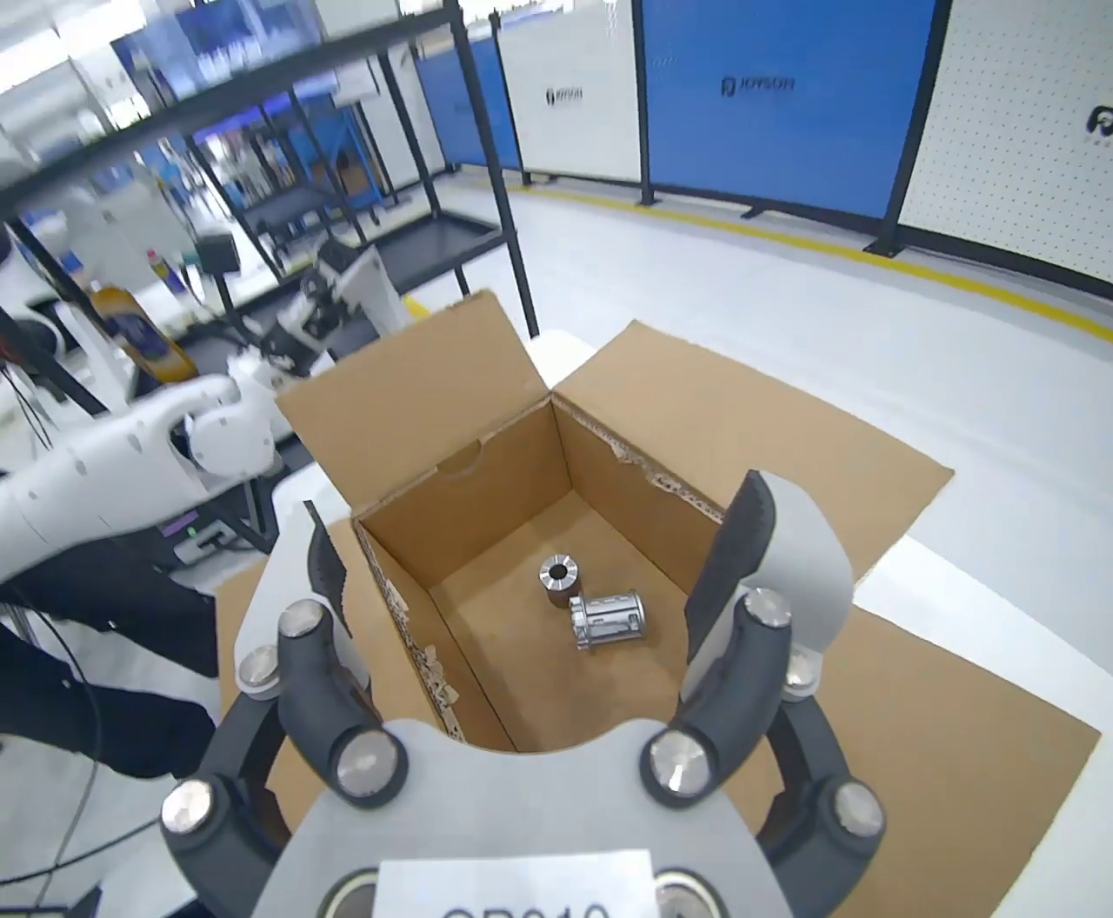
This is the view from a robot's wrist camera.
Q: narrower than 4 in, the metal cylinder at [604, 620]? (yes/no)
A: Yes
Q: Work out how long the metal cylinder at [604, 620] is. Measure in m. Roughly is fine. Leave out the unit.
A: 0.07
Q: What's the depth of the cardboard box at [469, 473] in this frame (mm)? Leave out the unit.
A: 435
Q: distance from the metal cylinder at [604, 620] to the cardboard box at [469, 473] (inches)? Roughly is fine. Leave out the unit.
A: 8
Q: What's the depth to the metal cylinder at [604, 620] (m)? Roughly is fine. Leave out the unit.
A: 0.39
